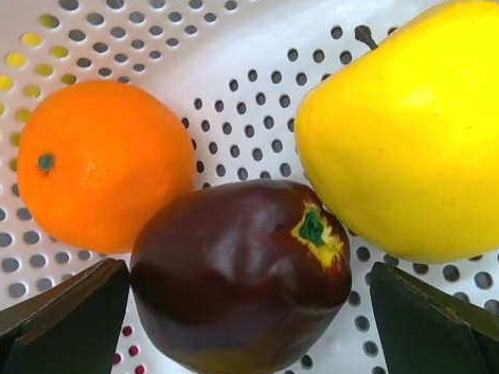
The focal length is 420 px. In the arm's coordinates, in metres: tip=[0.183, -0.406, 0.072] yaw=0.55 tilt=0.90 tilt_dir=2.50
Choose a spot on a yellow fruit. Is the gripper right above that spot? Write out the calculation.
Yellow fruit: pixel (434, 143)
Going straight down, the gripper lands at: (249, 271)
Offset right in the picture ≈ 0.062 m
Offset up in the picture ≈ 0.040 m
Picture right, in the arm's axes = (cos(yaw), sin(yaw)) = (cos(0.55), sin(0.55)) = (0.853, 0.523)
Picture up, in the arm's axes = (-sin(yaw), cos(yaw)) = (-0.523, 0.853)
Move = offset right * picture right + offset up * picture up = 0.062 * (0.853, 0.523) + 0.040 * (-0.523, 0.853) = (0.032, 0.067) m
Goal = tip + move = (0.183, -0.406) + (0.032, 0.067) = (0.215, -0.339) m
Length of the move = sqrt(0.032^2 + 0.067^2) = 0.074 m
Lined up (within 0.02 m)? 0.074 >= 0.02, so no
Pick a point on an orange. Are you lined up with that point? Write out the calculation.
Orange: pixel (105, 157)
Going straight down, the gripper lands at: (249, 271)
Offset right in the picture ≈ -0.052 m
Offset up in the picture ≈ 0.041 m
Picture right, in the arm's axes = (cos(yaw), sin(yaw)) = (cos(0.55), sin(0.55)) = (0.853, 0.523)
Picture up, in the arm's axes = (-sin(yaw), cos(yaw)) = (-0.523, 0.853)
Move = offset right * picture right + offset up * picture up = -0.052 * (0.853, 0.523) + 0.041 * (-0.523, 0.853) = (-0.066, 0.008) m
Goal = tip + move = (0.183, -0.406) + (-0.066, 0.008) = (0.117, -0.398) m
Length of the move = sqrt((-0.066)^2 + 0.008^2) = 0.066 m
Lined up (within 0.02 m)? 0.066 >= 0.02, so no
